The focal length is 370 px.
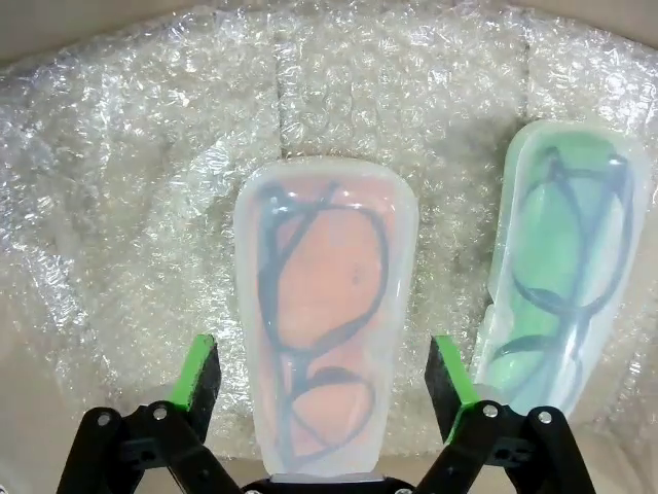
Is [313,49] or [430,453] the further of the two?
[430,453]

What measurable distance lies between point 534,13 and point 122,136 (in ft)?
0.577

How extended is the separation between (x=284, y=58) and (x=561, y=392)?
0.208 m

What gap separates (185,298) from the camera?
6.96 inches

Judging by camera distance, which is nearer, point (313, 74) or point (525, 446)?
point (525, 446)

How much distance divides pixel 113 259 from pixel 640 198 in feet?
0.829

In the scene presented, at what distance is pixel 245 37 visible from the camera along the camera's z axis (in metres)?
0.121

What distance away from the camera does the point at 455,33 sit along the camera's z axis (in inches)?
4.55

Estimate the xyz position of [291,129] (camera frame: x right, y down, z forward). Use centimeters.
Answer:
(-1.2, -5.0, 13.8)

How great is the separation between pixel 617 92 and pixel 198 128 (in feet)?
0.581

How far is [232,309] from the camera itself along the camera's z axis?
17.6cm

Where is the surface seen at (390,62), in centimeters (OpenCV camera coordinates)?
(2.5, -7.3, 12.5)

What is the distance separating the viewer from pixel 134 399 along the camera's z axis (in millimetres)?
205

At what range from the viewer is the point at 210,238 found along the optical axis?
0.162 metres

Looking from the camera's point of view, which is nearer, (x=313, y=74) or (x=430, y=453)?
(x=313, y=74)

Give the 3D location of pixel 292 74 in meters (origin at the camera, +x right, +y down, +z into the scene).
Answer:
(-0.012, -0.069, 0.128)

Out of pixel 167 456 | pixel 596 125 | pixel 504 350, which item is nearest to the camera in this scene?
pixel 167 456

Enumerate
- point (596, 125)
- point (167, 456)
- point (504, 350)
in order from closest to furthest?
point (167, 456) → point (596, 125) → point (504, 350)

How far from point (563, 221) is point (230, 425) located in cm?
21.0

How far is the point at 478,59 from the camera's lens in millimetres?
119

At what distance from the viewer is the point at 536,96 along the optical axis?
121 millimetres

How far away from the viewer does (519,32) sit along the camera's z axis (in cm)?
11.1
